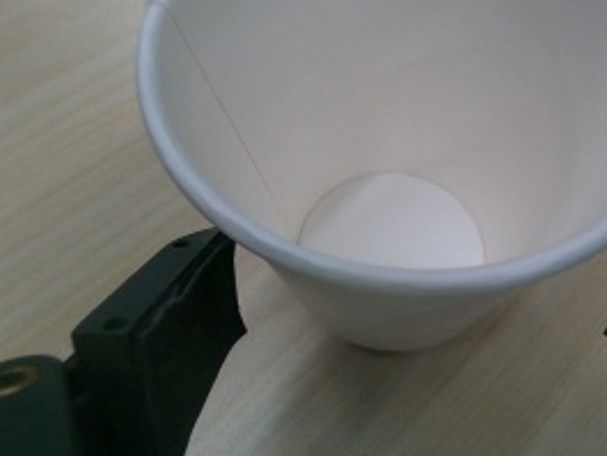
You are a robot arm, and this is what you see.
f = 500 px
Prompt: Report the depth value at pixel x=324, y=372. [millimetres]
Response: 147 millimetres

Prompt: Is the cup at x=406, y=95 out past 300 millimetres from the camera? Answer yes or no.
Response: no

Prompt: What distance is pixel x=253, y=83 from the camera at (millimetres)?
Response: 97 millimetres

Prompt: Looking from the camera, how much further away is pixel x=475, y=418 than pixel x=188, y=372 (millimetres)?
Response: 56 millimetres

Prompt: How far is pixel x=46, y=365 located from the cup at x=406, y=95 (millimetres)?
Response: 93 millimetres

